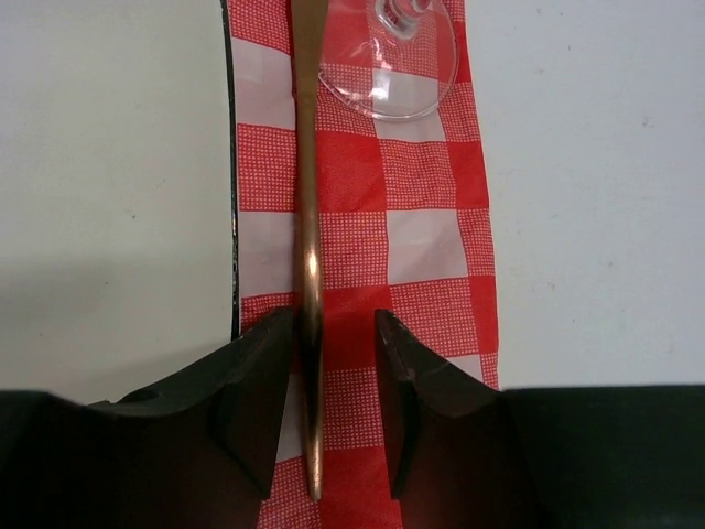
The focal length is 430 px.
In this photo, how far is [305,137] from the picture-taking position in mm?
145

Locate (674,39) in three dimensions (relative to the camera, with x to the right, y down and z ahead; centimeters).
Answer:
(20.2, -14.6, 27.0)

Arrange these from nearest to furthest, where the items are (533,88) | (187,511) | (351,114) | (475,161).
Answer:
(187,511), (351,114), (475,161), (533,88)

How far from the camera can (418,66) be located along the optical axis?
6.69 inches

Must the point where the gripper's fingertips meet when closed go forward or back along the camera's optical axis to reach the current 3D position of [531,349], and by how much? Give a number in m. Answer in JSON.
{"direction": "forward", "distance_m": 0.057}

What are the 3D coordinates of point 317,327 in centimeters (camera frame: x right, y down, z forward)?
(-1.2, 1.9, 14.0)

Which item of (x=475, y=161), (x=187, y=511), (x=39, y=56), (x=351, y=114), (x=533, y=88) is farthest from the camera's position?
(x=533, y=88)

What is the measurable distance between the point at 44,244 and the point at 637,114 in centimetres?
29.7

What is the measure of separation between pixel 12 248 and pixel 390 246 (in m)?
0.114

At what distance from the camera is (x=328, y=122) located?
151 millimetres

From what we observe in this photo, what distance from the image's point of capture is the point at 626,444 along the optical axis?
0.103 ft

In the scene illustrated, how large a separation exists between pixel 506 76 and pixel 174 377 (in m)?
0.198

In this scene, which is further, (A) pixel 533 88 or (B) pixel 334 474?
(A) pixel 533 88

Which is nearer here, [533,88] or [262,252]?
[262,252]

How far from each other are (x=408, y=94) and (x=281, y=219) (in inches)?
2.93

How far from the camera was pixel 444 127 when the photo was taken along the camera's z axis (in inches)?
6.87

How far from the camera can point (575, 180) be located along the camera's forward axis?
22.4 cm

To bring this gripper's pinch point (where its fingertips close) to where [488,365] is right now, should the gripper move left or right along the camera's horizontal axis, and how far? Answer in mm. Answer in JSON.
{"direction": "right", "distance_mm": 56}

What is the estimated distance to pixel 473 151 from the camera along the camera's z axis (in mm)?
179

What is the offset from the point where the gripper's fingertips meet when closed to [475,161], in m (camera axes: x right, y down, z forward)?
(0.056, -0.062, 0.029)

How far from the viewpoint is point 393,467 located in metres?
0.097

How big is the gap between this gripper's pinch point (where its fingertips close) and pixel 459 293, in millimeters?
47

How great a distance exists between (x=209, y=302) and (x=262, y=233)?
1.21 inches

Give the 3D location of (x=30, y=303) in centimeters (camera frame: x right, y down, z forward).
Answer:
(-9.3, 0.9, 12.2)

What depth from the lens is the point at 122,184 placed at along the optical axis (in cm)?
13.4

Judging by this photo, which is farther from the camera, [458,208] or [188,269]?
[458,208]

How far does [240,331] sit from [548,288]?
0.502 feet
